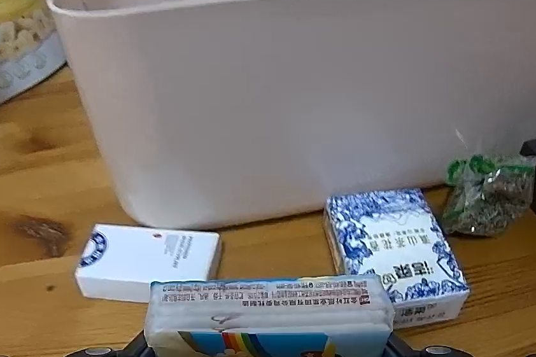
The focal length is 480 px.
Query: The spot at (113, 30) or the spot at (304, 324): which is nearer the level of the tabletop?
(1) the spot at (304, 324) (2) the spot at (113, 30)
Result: (1)
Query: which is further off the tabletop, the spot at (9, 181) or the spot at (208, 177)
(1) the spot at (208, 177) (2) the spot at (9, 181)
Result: (1)
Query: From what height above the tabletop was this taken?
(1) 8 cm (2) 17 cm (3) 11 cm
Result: (2)
